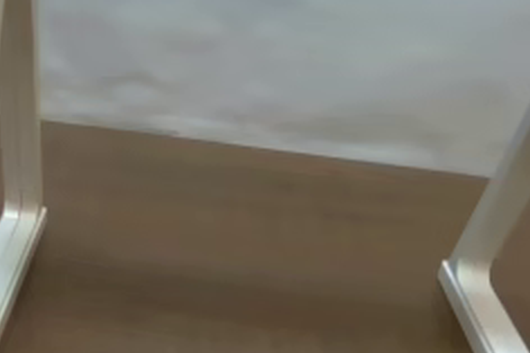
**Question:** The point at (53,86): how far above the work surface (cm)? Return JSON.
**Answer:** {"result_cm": 2.8}

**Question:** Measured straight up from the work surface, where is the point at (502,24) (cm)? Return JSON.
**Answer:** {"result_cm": 12.4}

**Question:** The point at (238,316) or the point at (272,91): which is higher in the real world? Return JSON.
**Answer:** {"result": "point at (272,91)"}

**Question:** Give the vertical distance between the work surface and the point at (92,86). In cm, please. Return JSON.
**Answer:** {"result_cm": 3.3}

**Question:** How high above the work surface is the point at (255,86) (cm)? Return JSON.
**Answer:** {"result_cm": 5.0}

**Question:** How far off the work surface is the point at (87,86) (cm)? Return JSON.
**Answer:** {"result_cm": 3.2}

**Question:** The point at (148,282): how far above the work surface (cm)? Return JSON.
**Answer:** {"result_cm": 0.0}

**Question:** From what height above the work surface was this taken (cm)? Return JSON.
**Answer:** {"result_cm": 25.0}

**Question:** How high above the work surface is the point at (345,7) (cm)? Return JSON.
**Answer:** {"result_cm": 12.1}

